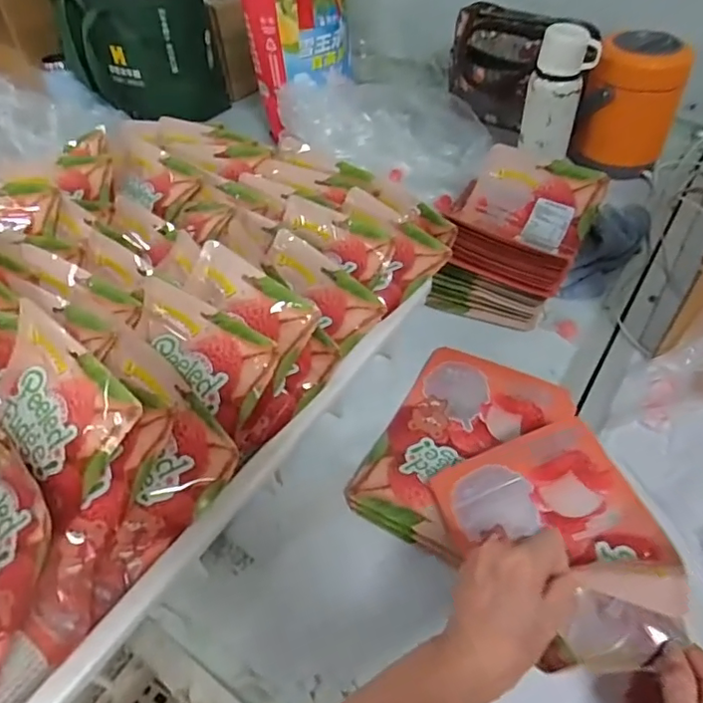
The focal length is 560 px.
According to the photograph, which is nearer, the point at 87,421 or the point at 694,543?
the point at 87,421

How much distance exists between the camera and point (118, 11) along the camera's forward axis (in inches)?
37.98

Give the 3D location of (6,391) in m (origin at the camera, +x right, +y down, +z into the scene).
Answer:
(-0.291, 0.033, 0.483)

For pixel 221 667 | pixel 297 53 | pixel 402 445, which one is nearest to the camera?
pixel 221 667

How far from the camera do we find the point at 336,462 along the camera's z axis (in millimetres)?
575

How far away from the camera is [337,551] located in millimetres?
528

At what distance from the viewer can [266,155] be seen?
74.8 centimetres

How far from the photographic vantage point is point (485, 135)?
95.7cm

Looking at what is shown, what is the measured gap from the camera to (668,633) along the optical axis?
1.311 feet

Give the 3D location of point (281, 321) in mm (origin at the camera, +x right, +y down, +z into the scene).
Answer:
(-64, -28, 510)

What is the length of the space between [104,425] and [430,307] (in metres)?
0.448

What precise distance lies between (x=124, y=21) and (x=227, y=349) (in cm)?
81.2

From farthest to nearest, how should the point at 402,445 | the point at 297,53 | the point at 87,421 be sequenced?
the point at 297,53, the point at 402,445, the point at 87,421

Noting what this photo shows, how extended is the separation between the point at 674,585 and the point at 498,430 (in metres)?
0.238

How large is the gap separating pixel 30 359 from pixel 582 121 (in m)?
0.900

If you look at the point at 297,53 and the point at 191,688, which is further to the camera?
the point at 297,53

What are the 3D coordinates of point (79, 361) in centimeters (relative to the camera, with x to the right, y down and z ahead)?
(-21.0, 0.8, 44.0)

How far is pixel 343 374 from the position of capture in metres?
0.561

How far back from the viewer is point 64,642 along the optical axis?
441 millimetres

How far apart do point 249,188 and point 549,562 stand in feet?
1.825

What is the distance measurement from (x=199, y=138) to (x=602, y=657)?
0.775 m

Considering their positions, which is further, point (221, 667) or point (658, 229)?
point (658, 229)

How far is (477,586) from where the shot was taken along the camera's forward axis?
1.193 ft
